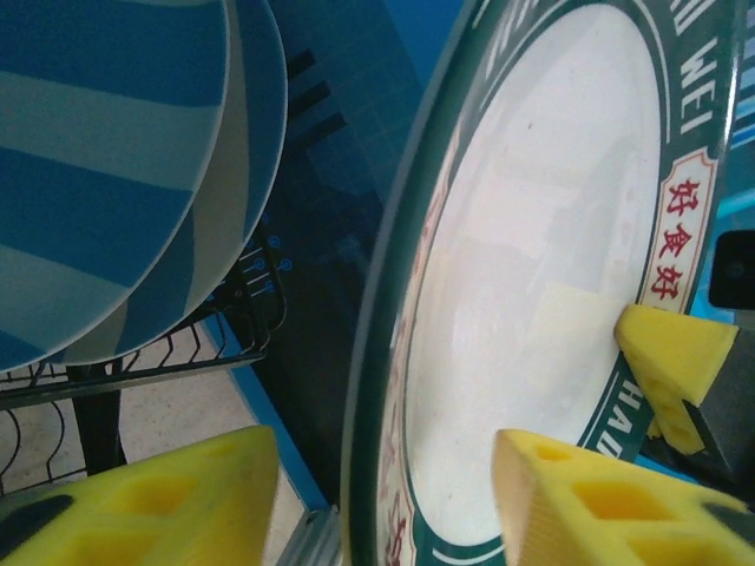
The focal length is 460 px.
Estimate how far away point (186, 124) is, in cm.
14.9
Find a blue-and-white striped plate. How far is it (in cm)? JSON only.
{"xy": [221, 221], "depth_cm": 17.6}
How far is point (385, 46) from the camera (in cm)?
55.3
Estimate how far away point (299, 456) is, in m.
0.74
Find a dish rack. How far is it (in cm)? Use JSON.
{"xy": [244, 309], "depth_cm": 34.3}
